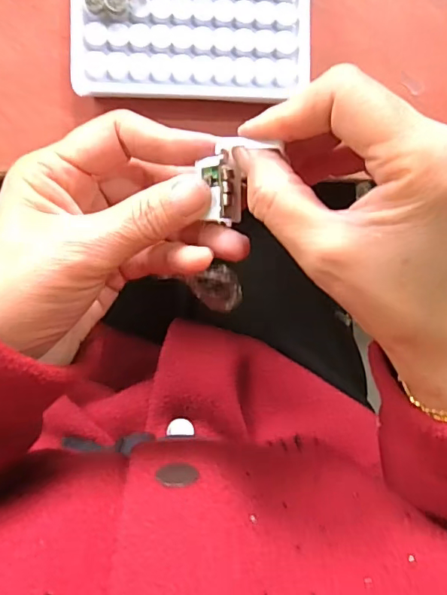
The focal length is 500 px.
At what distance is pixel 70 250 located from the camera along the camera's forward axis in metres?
0.183

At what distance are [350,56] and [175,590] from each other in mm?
286

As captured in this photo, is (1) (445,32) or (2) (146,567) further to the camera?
(1) (445,32)

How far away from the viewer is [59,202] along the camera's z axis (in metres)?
0.195

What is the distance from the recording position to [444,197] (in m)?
0.153

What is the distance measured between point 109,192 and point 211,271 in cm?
6.0

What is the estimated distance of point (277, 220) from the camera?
7.06 inches

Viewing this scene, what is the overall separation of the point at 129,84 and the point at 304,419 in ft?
0.838

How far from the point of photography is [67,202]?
19.7cm

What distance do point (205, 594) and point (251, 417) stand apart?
0.196 m

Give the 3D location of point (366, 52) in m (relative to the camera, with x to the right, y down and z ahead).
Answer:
(0.087, -0.150, 0.291)

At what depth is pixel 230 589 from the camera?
18.5 centimetres

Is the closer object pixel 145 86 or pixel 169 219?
pixel 169 219

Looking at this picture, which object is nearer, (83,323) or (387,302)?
(387,302)

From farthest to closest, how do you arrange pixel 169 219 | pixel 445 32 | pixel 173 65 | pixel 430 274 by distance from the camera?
pixel 445 32 > pixel 173 65 > pixel 169 219 > pixel 430 274

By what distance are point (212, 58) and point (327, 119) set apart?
0.434 ft

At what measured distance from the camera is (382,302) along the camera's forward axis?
0.175m

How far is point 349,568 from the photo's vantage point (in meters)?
0.221

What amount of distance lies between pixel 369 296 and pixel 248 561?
4.39 inches

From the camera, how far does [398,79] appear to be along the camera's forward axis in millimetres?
297

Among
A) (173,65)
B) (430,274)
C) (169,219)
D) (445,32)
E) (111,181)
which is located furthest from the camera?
(445,32)

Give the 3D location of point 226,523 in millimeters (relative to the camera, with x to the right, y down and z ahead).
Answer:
(1, 91, 211)

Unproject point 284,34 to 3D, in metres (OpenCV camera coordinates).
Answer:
(0.035, -0.149, 0.269)
